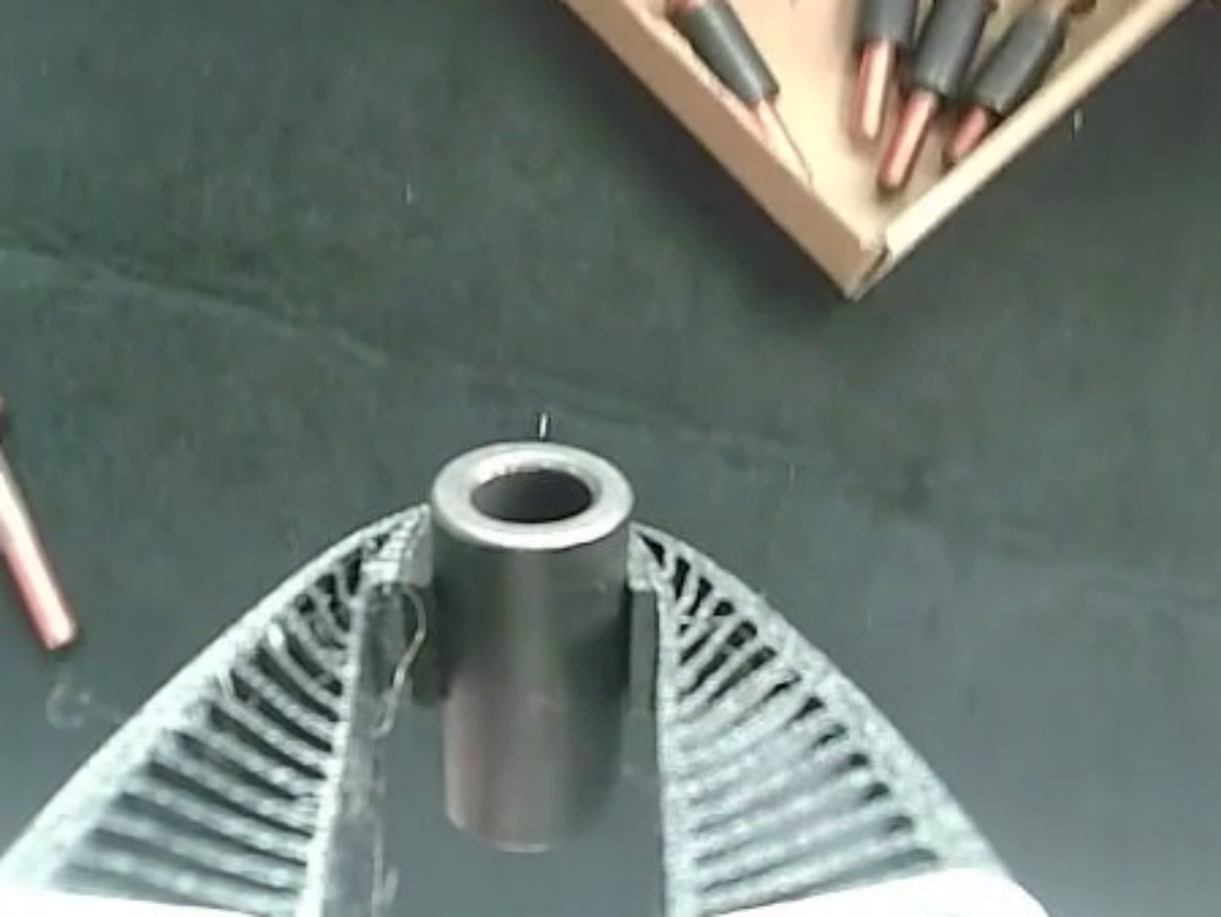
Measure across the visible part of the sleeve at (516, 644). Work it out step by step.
True size ≈ 2.0 cm
Endpoints: (430, 644), (630, 644)
Size in pixels = 630 - 430 = 200 px
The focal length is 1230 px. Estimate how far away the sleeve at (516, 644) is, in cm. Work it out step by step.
Distance from the camera = focal length · true size / size in pixels = 1230 · 2.0 / 200 = 12.3 cm
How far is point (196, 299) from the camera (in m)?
0.37
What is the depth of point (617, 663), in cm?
12.5
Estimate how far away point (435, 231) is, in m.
0.38
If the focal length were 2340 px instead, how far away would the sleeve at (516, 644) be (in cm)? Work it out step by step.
Distance from the camera = focal length · true size / size in pixels = 2340 · 2.0 / 200 = 23.4 cm
